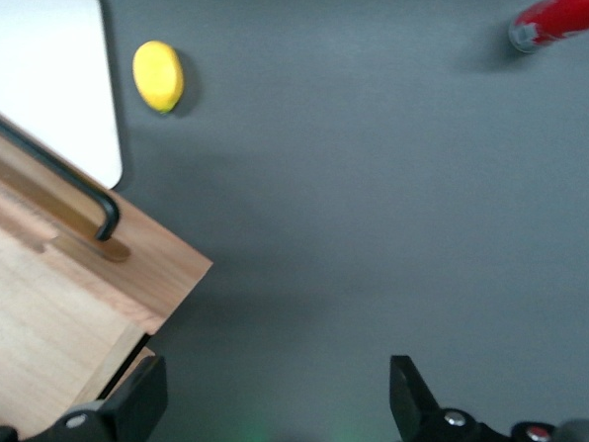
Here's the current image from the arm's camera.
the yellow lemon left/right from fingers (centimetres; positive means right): -16.5
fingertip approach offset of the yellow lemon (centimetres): 34.3
